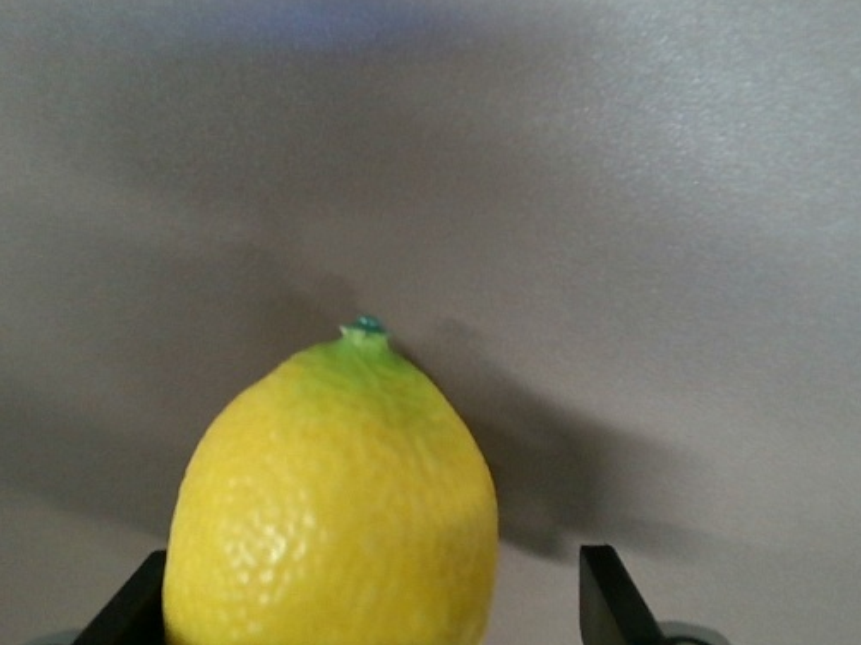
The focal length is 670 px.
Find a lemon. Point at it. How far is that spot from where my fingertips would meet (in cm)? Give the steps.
Where the fingertips would meet: at (385, 556), depth ≈ 16.4 cm
Lemon: at (331, 527), depth ≈ 10.9 cm
Forward = object depth − fingertip depth = 10.9 − 16.4 = -5.5 cm
Right of the fingertips ≈ -0.5 cm
Down from the fingertips ≈ -2.5 cm
Straight-line distance = √(forward² + right² + down²) = √((-5.5)² + (-0.5)² + (-2.5)²) = 6.1 cm
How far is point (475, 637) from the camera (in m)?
0.125
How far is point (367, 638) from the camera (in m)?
0.108
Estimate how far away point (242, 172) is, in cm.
13.2
